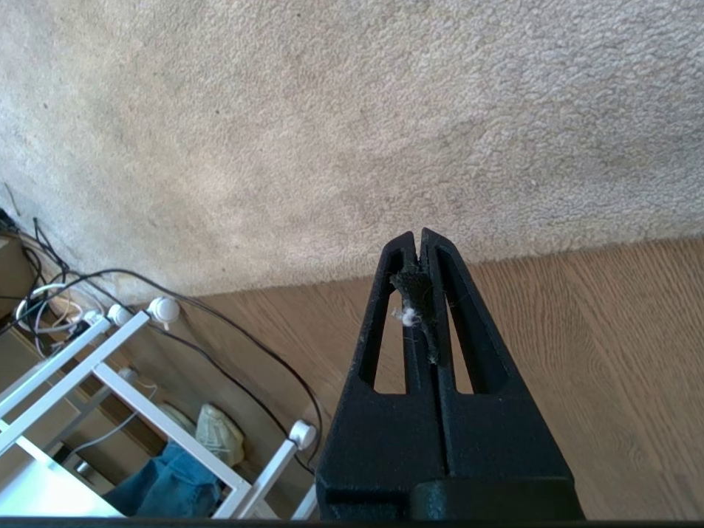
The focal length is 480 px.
[request] How much depth separates the floor at column 642, row 368 from the white metal rack at column 126, row 391?
[reply] 412 mm
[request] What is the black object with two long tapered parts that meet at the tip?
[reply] It is the gripper, with its two fingers closed together.
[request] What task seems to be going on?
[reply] Picking up lint or debris
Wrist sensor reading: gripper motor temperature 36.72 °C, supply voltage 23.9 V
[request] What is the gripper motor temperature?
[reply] 36.72 °C
[request] Estimate the true distance between the floor at column 642, row 368 and the white metal rack at column 126, row 391.
[reply] 747 mm
[request] Estimate depth: the spot at pixel column 205, row 401.
[reply] 1236 mm
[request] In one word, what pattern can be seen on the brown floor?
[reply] Woodgrain
